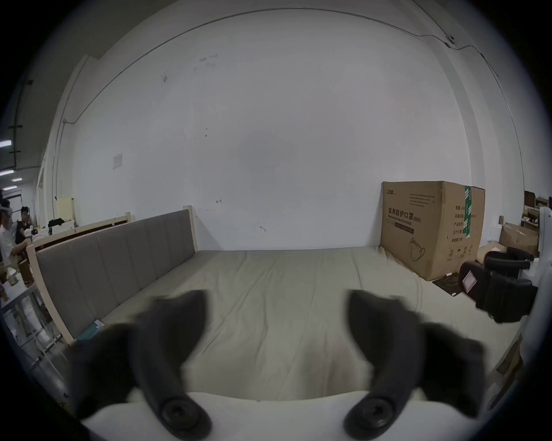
| the spot at (x=267, y=249) depth estimate | 1.239 meters |
| closest between the spot at (x=180, y=158) and the spot at (x=347, y=284) | The spot at (x=347, y=284) |
| the olive sheet @ (x=278, y=299) distance from viewpoint | 0.625 meters |
| the spot at (x=346, y=201) distance to camera | 1.121 meters |
| estimated depth of the spot at (x=329, y=237) | 1.176 meters |
| viewer distance to the spot at (x=233, y=200) | 1.195 meters |
| the spot at (x=346, y=201) to the olive sheet @ (x=278, y=299) dist | 0.849 meters |
